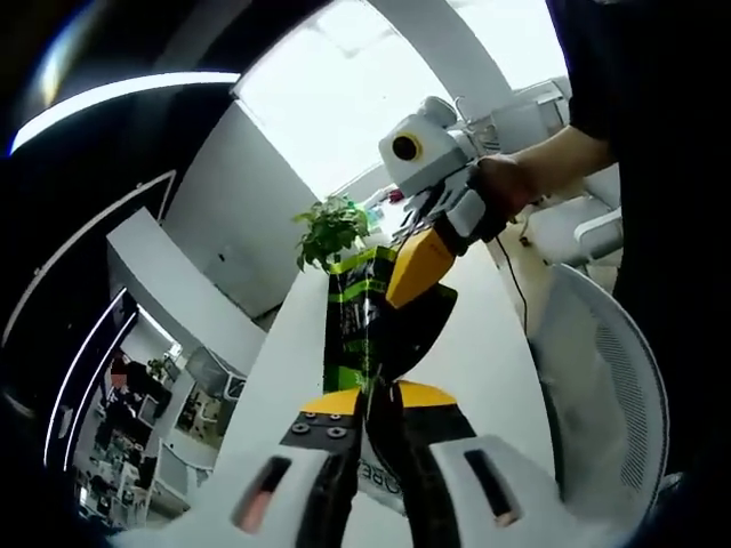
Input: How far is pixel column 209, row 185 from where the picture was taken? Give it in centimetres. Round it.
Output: 246
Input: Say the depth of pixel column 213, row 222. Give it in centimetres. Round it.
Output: 277
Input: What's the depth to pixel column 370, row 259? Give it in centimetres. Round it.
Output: 14
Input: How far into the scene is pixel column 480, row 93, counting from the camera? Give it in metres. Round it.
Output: 1.65
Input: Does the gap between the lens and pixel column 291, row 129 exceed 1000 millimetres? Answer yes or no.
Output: Yes
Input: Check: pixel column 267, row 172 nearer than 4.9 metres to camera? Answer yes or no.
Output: Yes
